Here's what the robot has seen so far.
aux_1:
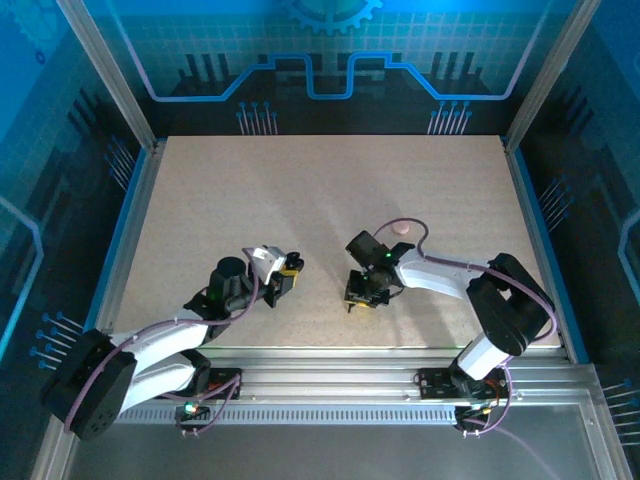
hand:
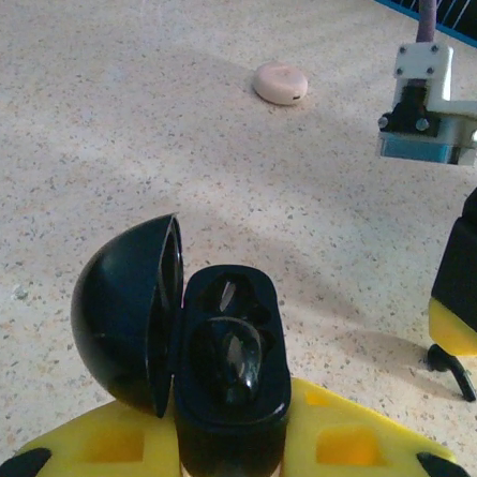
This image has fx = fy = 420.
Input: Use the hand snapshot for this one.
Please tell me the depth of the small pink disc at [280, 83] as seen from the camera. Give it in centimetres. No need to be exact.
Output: 36
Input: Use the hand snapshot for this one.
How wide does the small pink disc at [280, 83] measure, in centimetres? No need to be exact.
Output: 5
